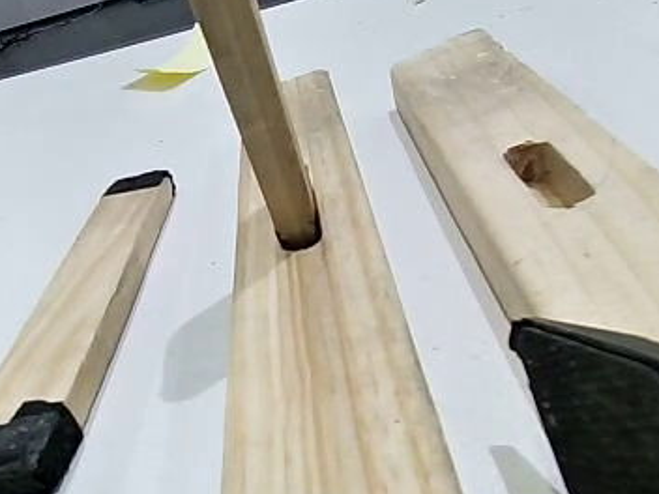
Estimate depth: the spot at x=139, y=242. Measure in cm.
Answer:
19.3 cm.
Checking: how far is the spot at x=85, y=416 from my camera right now? Measure in cm.
Answer:
13.3 cm.
Which has the larger depth value, the spot at x=596, y=94 or the spot at x=472, y=450?
Answer:
The spot at x=596, y=94.
What's the distance from my viewpoint to the spot at x=81, y=423? Measure in cm.
Answer:
13.0 cm.
Need to know the nearer one: the spot at x=55, y=236 or the spot at x=113, y=135.
Answer:
The spot at x=55, y=236.
Please give distance of the spot at x=113, y=135 from the spot at x=139, y=242. Measure in cm.
Answer:
15.8 cm.
